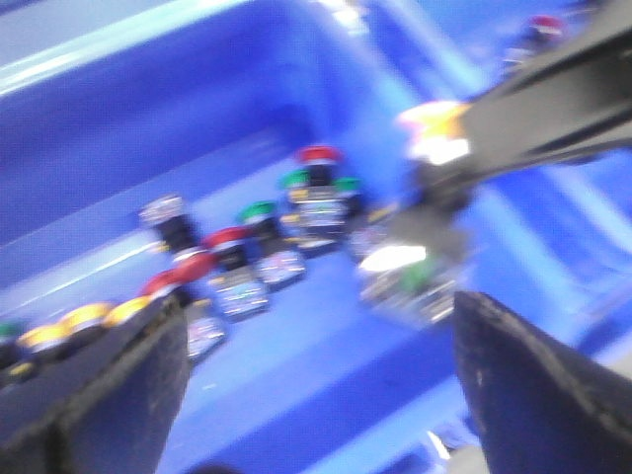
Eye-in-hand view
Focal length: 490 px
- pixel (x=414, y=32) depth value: 0.363 m
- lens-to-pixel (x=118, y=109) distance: 0.390 m
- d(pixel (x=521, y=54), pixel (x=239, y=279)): 0.390 m
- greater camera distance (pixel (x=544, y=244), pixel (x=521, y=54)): Pixel (x=521, y=54)
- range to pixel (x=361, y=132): 0.396 m
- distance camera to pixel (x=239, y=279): 0.410 m
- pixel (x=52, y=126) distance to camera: 0.372 m
